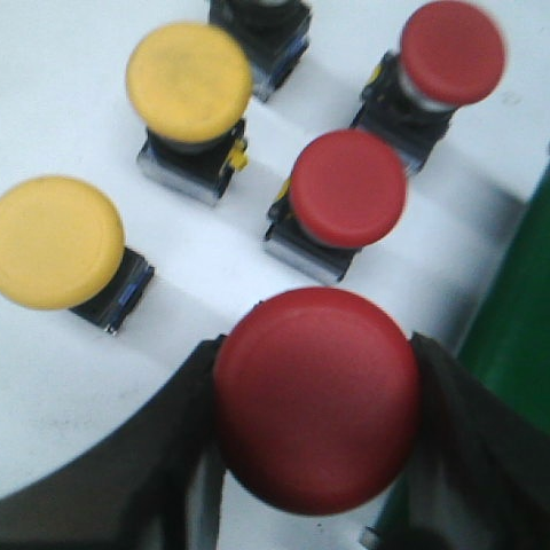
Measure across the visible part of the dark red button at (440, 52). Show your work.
Real size ≈ 3.6 cm
Endpoints: (401, 52), (504, 52)
Apparent size = 504 − 401 = 103 px
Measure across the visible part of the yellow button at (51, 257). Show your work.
Real size ≈ 3.8 cm
Endpoints: (51, 175), (51, 308)
Apparent size = 308 − 175 = 133 px
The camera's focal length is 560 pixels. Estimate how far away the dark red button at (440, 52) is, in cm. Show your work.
Distance = focal length × real size / apparent size = 560 × 3.6 / 103 = 19.6 cm
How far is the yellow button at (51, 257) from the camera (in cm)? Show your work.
Distance = focal length × real size / apparent size = 560 × 3.8 / 133 = 16.0 cm
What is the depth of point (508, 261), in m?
0.195
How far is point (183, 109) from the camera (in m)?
0.173
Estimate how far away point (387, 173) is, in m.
0.179
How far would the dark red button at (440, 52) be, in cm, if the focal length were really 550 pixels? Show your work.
Distance = focal length × real size / apparent size = 550 × 3.6 / 103 = 19.2 cm
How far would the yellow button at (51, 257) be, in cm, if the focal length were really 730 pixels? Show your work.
Distance = focal length × real size / apparent size = 730 × 3.8 / 133 = 20.9 cm
